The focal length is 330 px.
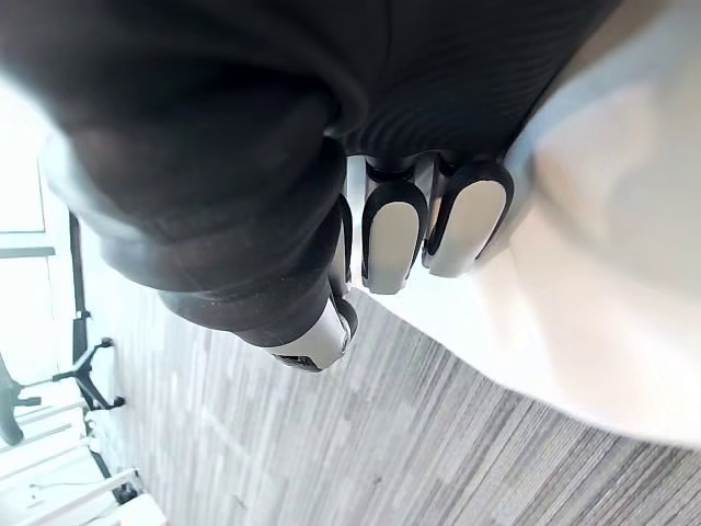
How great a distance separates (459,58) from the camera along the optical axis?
6.6cm

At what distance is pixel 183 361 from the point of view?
1.229 metres

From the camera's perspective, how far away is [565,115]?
105mm

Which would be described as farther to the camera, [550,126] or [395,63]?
[550,126]

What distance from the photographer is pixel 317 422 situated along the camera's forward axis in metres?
0.846

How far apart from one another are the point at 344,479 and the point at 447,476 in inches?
11.74

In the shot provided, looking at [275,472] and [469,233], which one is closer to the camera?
[469,233]

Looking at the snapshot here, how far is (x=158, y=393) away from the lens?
1432mm

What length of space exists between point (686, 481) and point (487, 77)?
2.027 feet

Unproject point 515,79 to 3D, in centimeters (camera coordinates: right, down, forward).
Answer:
(3.9, -4.4, 7.4)

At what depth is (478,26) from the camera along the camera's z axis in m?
0.060

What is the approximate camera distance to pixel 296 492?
94.1 cm

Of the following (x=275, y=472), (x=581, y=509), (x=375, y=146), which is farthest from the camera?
(x=275, y=472)

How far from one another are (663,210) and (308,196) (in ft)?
0.368

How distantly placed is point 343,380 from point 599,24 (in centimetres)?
74.9

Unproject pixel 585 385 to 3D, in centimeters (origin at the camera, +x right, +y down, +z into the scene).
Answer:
(10.3, 4.6, 13.9)

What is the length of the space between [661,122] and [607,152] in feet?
0.047

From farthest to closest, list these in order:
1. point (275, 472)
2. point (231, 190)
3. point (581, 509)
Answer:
point (275, 472) → point (581, 509) → point (231, 190)

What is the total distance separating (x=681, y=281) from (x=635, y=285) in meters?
0.012

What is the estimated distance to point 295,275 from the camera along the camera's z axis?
7.4cm

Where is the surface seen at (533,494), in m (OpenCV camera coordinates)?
(0.311, 0.355, 0.532)

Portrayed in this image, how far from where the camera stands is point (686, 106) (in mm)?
89
